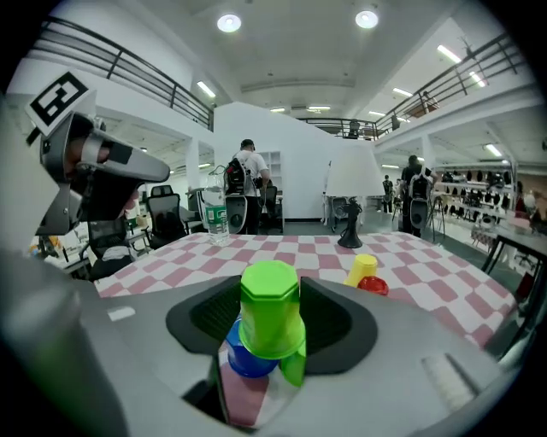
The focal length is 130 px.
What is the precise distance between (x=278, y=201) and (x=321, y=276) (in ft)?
8.046

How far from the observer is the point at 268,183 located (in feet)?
7.328

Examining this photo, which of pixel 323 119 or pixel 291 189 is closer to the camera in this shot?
pixel 291 189

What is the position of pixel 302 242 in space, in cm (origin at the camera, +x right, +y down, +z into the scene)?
(12.5, 11.3, 50.5)

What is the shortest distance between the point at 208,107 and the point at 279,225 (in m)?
3.796

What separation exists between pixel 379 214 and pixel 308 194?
2674 millimetres

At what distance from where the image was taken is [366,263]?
0.204 m

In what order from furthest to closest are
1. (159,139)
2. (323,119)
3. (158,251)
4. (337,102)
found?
(337,102) → (323,119) → (159,139) → (158,251)

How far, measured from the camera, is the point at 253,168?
4.902 feet

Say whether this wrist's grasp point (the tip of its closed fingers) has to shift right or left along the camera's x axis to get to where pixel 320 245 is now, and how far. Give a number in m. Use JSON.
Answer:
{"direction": "right", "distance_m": 0.195}

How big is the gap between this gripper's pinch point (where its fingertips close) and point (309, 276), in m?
0.244

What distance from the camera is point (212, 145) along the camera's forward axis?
3.059m

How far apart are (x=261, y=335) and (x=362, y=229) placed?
9.939ft

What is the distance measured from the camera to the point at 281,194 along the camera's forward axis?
3024mm

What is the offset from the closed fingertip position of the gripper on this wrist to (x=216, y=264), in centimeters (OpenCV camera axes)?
(-16.3, 10.2, 26.5)

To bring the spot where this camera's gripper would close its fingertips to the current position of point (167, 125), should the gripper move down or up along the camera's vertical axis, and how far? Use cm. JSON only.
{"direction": "up", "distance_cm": 167.5}

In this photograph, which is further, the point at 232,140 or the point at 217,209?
the point at 232,140

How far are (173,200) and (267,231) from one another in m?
1.776

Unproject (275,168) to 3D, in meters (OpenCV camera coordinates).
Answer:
(0.109, -1.088, 2.932)

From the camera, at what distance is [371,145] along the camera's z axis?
11.951 ft

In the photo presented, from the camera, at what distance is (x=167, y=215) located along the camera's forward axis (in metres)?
1.500

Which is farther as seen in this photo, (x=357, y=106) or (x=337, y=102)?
(x=337, y=102)

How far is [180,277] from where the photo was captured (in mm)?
294

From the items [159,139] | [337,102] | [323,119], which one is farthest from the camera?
[337,102]

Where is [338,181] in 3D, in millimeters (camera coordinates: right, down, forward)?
(213, -107, 378)

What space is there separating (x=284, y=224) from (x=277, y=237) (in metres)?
2.515

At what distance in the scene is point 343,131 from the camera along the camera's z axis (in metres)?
3.781
